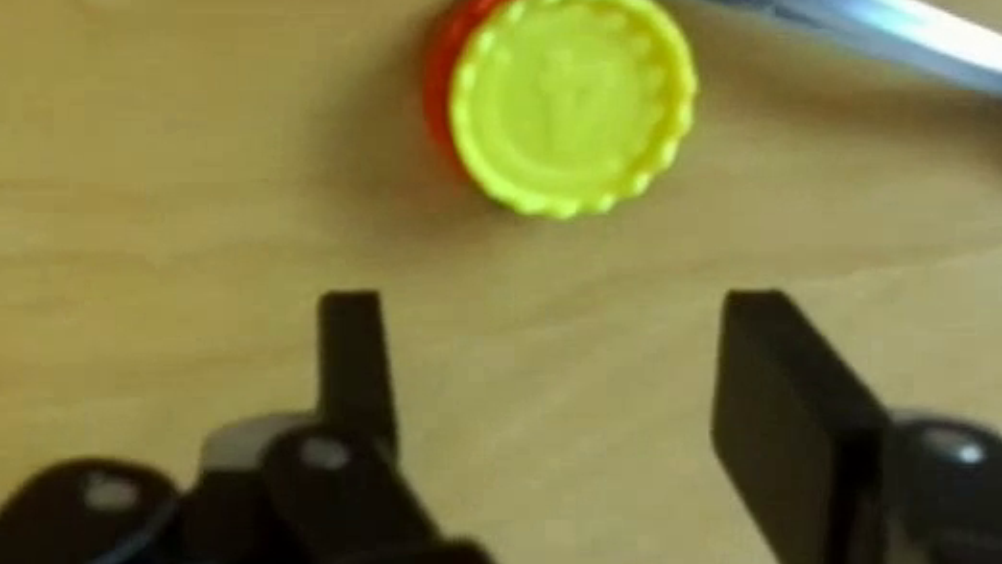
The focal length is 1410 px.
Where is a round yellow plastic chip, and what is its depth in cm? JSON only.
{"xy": [576, 85], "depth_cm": 18.4}
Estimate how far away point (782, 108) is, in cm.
19.7
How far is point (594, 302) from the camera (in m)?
0.207
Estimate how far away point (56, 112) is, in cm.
19.0
